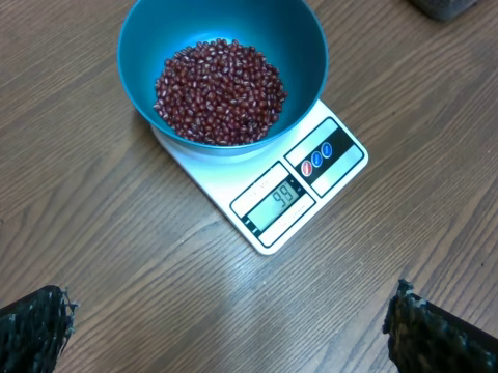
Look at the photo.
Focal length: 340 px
left-right and up-down from the tool axis to the bowl at pixel (275,25) - right: 4.1 cm and up: 7.1 cm
the white scale at pixel (270,185) offset from gripper (L/R) - right: 3.7 cm
the white scale at pixel (270,185) depth from viewpoint - 32.4 cm
